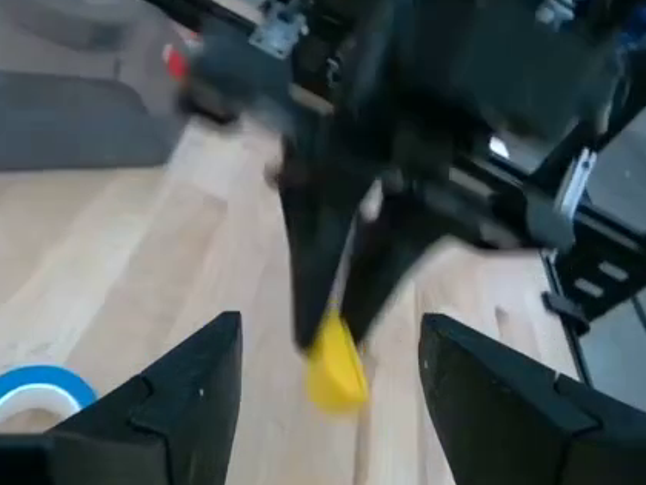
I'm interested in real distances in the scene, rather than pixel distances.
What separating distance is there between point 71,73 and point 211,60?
0.366m

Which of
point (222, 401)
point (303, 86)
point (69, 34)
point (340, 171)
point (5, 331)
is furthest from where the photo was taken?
point (303, 86)

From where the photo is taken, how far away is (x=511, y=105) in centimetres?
16.4

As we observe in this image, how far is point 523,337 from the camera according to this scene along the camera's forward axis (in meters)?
0.505

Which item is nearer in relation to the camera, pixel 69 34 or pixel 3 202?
pixel 3 202

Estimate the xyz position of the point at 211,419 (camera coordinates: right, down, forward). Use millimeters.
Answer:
(-18, 28, 78)

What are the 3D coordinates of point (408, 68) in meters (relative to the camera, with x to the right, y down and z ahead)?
(0.033, -0.069, 0.200)

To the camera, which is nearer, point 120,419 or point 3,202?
point 120,419

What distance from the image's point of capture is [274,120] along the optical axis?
18.1 cm

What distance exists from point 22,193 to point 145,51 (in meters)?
0.204

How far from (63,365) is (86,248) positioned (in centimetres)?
9.0

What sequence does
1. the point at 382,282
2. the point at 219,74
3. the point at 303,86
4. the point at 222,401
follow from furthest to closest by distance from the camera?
the point at 303,86 > the point at 382,282 > the point at 219,74 > the point at 222,401

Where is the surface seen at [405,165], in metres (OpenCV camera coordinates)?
(0.033, -0.031, 0.204)

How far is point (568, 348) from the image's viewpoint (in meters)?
0.529

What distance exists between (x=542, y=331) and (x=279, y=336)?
0.306 m

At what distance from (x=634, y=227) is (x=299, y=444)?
718mm

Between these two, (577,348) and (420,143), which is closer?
(420,143)

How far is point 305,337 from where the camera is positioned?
0.198m

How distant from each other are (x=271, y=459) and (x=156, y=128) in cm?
25.9

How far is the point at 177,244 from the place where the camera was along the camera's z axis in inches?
14.65

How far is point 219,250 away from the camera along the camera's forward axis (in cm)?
38.8

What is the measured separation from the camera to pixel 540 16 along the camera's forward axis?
16.1 centimetres

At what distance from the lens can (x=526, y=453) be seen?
0.230 feet
